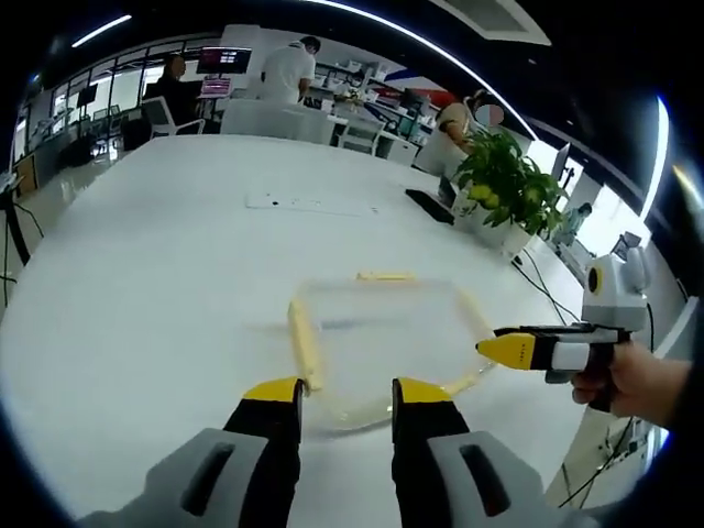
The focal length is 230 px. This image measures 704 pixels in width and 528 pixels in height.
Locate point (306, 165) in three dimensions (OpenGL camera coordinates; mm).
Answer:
(-113, 291, -581)

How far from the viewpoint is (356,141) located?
2.643 metres

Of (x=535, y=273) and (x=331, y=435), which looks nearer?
(x=331, y=435)

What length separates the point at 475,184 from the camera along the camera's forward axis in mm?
501

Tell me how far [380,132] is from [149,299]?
316.6cm

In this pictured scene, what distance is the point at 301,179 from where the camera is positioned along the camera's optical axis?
49.4cm

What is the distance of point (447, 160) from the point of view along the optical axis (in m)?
1.214

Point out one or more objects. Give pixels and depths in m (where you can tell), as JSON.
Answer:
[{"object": "thin white strip", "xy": [314, 204], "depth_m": 0.417}, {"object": "white table", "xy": [154, 286], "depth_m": 0.185}, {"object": "potted plant", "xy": [508, 182], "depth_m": 0.453}, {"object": "clear plastic container", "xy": [380, 341]}]

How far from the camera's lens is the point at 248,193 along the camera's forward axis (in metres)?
0.380

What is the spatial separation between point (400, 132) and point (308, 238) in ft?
14.295

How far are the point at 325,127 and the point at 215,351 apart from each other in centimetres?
99.2

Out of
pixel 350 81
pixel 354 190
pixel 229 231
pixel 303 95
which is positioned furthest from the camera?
pixel 350 81

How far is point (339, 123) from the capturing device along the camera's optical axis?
8.034 feet

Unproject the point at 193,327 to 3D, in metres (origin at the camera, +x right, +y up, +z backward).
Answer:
(-0.142, -0.050, -0.176)

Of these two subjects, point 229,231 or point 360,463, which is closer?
point 360,463

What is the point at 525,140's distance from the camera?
3.789 metres

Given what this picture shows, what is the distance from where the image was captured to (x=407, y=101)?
3510mm

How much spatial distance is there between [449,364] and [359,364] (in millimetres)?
109
